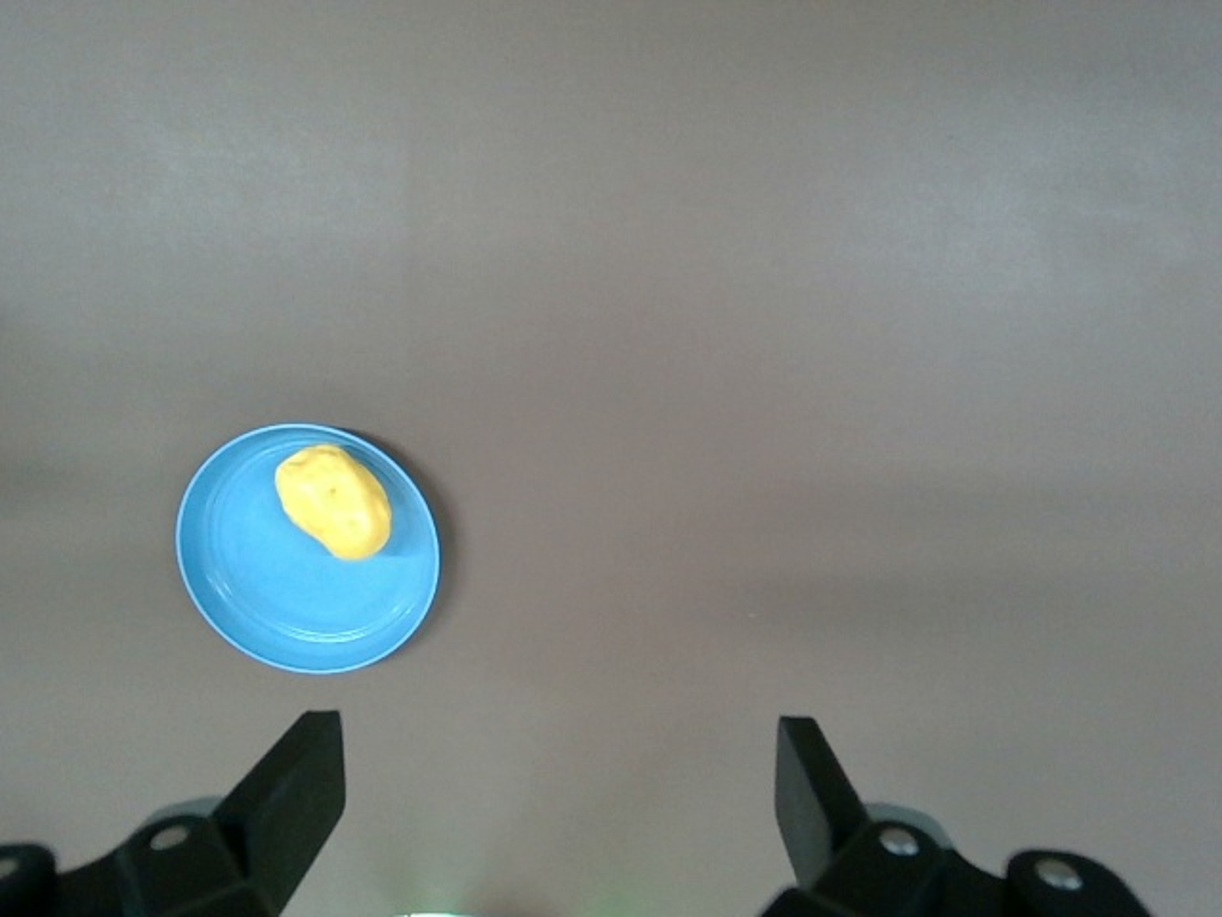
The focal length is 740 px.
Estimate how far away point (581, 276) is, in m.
0.535
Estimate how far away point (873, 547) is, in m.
0.579
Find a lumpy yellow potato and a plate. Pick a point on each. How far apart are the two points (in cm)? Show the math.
Lumpy yellow potato: pixel (333, 497), depth ≈ 51.7 cm
Plate: pixel (302, 610), depth ≈ 58.1 cm
Offset in the image plane ≈ 10.4 cm
Depth offset = 58.1 - 51.7 = 6.4 cm
Distance = sqrt(offset in the image plane^2 + depth offset^2) = sqrt(10.4^2 + 6.4^2) = 12.2 cm
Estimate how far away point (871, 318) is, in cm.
54.3
